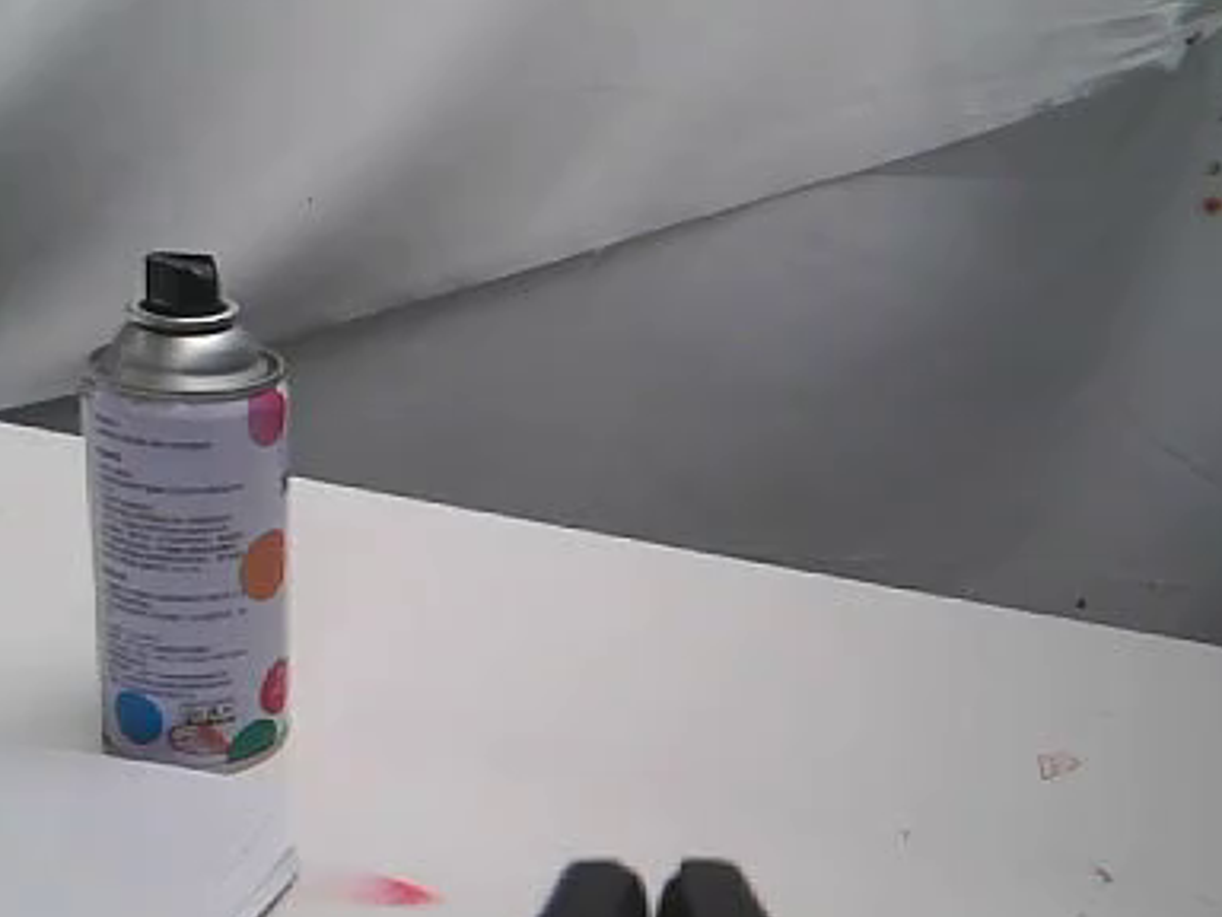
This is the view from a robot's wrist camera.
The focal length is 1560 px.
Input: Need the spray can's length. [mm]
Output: My estimate is 161 millimetres.
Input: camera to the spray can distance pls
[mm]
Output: I'd estimate 457 millimetres.
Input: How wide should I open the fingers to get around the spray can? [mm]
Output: Probably around 57 millimetres.
